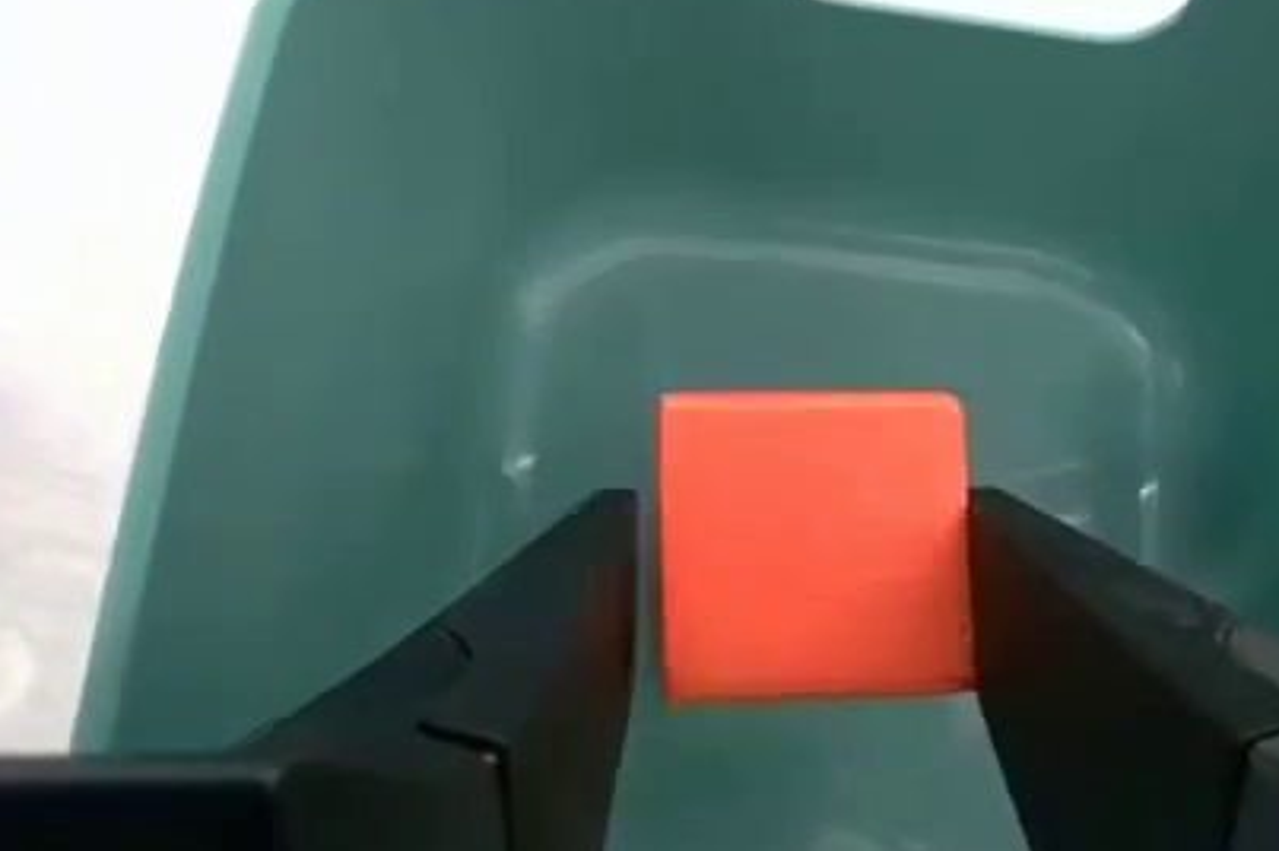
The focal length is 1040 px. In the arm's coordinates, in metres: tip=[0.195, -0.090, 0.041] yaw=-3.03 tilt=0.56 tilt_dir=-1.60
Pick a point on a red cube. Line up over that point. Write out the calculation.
Red cube: at (807, 541)
Where the gripper would land: (822, 544)
Offset right in the picture ≈ -0.004 m
Offset up in the picture ≈ 0.000 m
Picture right, in the arm's axes = (cos(yaw), sin(yaw)) = (cos(-3.03), sin(-3.03)) = (-0.994, -0.111)
Picture up, in the arm's axes = (-sin(yaw), cos(yaw)) = (0.111, -0.994)
Move = offset right × picture right + offset up × picture up = -0.004 × (-0.994, -0.111) + 0.000 × (0.111, -0.994) = (0.004, 0.000) m
Goal = tip + move = (0.195, -0.090) + (0.004, 0.000) = (0.199, -0.090) m
Length of the move = √(0.004² + 0.000²) = 0.004 m
Lined up to begin with (within 0.02 m)? 0.004 < 0.02, so yes
